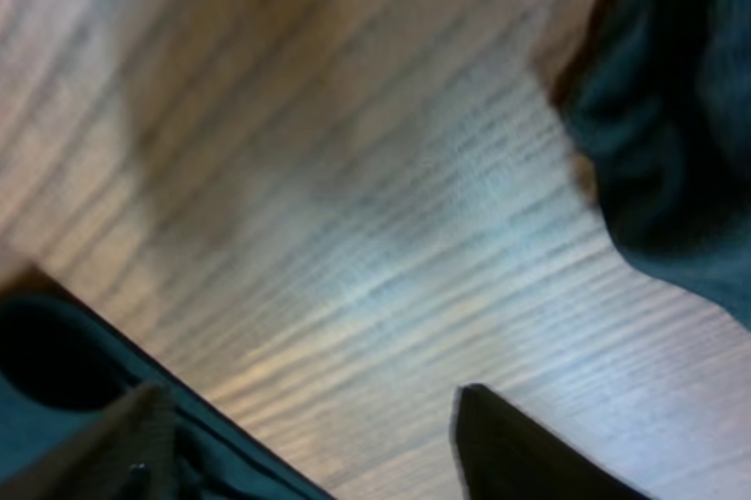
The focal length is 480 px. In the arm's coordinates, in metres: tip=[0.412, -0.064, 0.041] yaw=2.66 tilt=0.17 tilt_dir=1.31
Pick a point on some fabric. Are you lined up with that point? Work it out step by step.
Fabric: pixel (679, 99)
Going straight down, the gripper lands at: (305, 263)
Gap right in the image: about 0.071 m
Gap up in the image: about 0.052 m
Image right, in the arm's axes = (cos(yaw), sin(yaw)) = (cos(2.66), sin(2.66)) = (-0.886, 0.463)
Image up, in the arm's axes = (-sin(yaw), cos(yaw)) = (-0.463, -0.886)
Move = gap right * image right + gap up * image up = 0.071 * (-0.886, 0.463) + 0.052 * (-0.463, -0.886) = (-0.087, -0.013) m
Target = tip + move = (0.412, -0.064) + (-0.087, -0.013) = (0.325, -0.077) m
Distance to move = sqrt((-0.087)^2 + (-0.013)^2) = 0.088 m
Lined up (within 0.02 m)? 0.088 >= 0.02, so no
